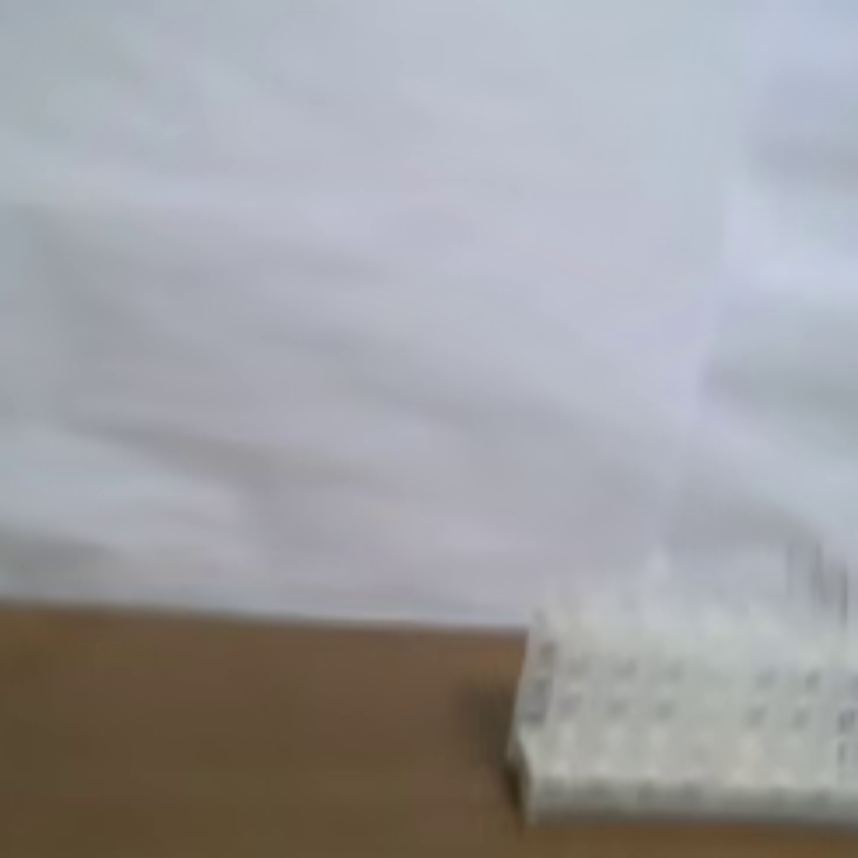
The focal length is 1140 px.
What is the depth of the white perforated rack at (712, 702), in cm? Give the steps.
Real size ~ 10.5 cm
Opposite edges: (719, 816), (726, 589)
Size in pixels = sqrt((726 - 719)**2 + (816 - 589)**2) = 227 px
Depth = focal length * real size / size in pixels = 1140 * 10.5 / 227 = 52.7 cm
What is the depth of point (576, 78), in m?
0.61
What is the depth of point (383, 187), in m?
0.61
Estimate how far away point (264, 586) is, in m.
0.67
